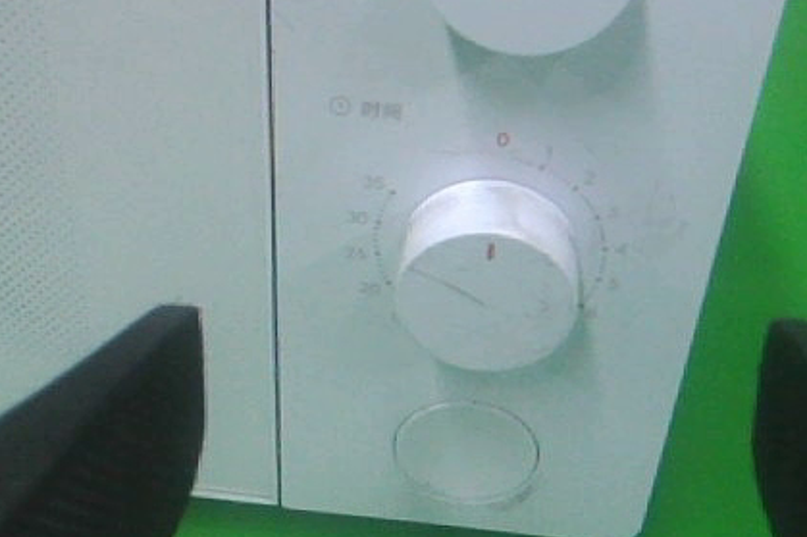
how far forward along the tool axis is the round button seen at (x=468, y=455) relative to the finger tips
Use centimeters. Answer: 9.1 cm
